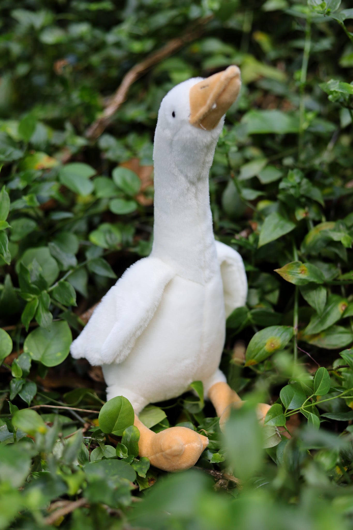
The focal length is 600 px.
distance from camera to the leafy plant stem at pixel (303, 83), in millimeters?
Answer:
451 mm
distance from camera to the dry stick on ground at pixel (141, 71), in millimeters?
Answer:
576 mm
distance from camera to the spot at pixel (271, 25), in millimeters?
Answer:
615 mm
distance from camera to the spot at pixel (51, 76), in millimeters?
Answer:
635 mm
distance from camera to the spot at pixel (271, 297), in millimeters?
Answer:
417 mm
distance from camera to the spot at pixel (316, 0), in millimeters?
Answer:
387 mm
